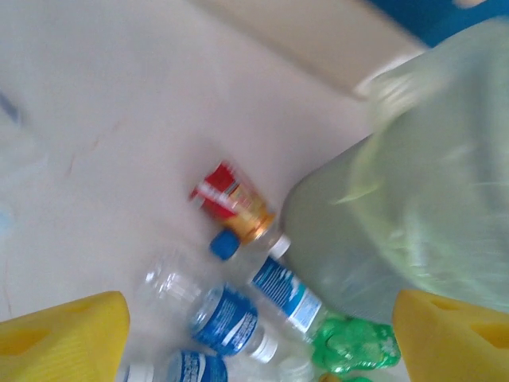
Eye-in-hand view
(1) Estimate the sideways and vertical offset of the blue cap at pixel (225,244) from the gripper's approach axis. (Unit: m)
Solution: left by 0.035 meters, then down by 0.130 meters
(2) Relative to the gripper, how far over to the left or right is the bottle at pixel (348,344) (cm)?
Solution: right by 10.8 centimeters
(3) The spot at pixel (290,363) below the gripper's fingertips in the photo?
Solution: yes
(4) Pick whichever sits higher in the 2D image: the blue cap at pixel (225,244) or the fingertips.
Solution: the blue cap at pixel (225,244)
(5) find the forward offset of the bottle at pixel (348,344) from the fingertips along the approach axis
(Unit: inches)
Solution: 7.2 inches
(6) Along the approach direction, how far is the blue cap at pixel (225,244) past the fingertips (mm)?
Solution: 214 millimeters
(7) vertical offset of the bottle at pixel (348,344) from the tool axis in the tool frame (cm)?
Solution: down by 25.0 centimeters
